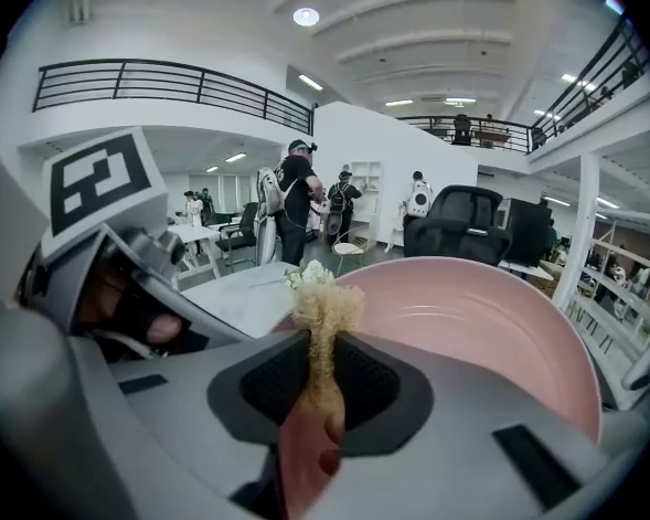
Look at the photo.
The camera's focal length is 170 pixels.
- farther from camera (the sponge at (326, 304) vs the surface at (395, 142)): surface at (395, 142)
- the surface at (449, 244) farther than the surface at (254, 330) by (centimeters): 16.3
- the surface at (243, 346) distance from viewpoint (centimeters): 7.4
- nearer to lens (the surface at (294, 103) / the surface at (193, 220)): surface at (193, 220)
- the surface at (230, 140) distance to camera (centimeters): 280.7
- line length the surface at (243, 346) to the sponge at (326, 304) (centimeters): 5.6
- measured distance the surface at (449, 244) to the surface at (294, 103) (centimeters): 486.6
